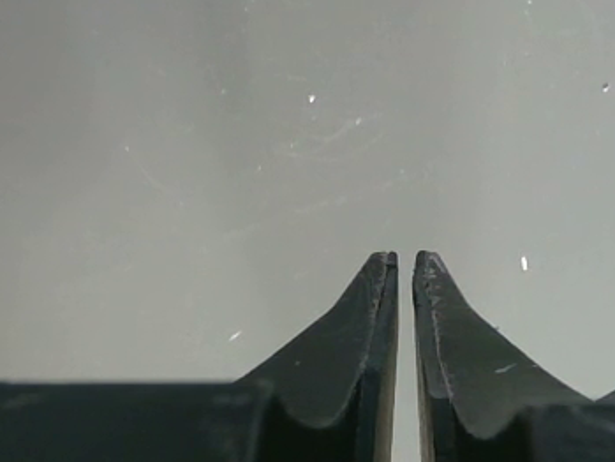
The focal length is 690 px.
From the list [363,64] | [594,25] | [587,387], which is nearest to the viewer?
[363,64]

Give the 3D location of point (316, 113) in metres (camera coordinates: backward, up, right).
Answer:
(-0.242, 0.041, 0.003)

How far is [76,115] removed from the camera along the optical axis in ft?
0.687

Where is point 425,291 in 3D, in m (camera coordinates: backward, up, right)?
(-0.119, -0.010, 0.021)

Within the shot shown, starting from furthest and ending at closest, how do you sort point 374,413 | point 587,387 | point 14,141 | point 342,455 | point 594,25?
point 587,387 > point 594,25 > point 14,141 > point 374,413 > point 342,455

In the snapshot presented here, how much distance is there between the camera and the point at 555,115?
0.291 meters

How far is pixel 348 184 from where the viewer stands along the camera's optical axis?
0.259 meters

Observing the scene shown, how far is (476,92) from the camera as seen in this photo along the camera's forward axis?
26.7 cm

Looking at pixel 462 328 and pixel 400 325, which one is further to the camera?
pixel 400 325

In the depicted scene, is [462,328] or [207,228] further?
[207,228]

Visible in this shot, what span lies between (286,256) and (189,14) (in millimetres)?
94

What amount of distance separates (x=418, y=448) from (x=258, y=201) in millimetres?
164

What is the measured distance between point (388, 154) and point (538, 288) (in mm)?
122

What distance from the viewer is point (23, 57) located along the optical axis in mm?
197

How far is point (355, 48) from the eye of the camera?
238mm

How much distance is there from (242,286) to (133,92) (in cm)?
8.1

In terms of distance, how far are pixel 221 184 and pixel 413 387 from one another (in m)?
0.140

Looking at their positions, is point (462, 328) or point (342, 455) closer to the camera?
point (342, 455)

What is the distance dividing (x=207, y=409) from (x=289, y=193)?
0.215m

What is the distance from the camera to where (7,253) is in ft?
0.715

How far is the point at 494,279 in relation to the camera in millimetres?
314

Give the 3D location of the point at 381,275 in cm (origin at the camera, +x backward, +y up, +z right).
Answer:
(-13.0, -0.8, 1.4)

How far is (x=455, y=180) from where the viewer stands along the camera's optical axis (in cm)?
28.1
